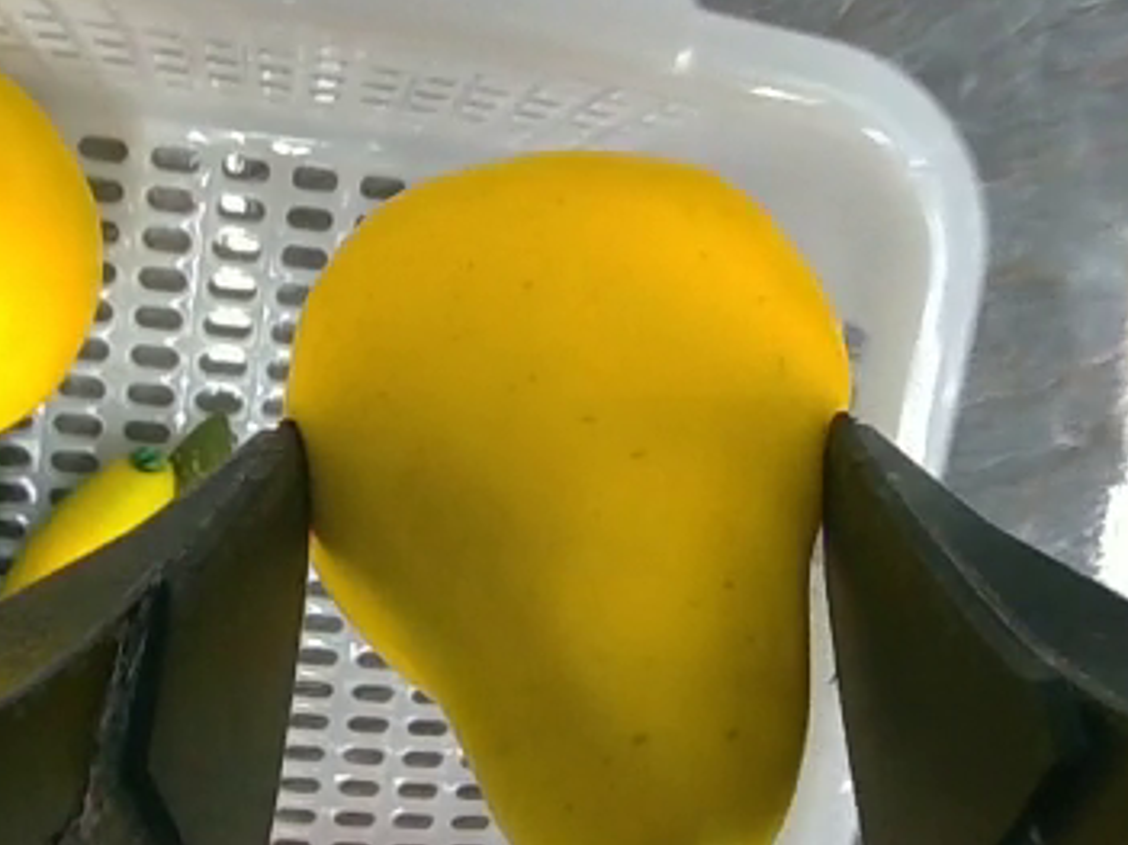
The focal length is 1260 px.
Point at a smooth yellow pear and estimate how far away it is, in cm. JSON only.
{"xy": [570, 390], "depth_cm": 13.1}
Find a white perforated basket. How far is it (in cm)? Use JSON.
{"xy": [255, 69], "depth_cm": 24.7}
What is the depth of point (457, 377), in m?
0.133
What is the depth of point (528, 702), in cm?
12.8
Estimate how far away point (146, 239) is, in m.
0.293
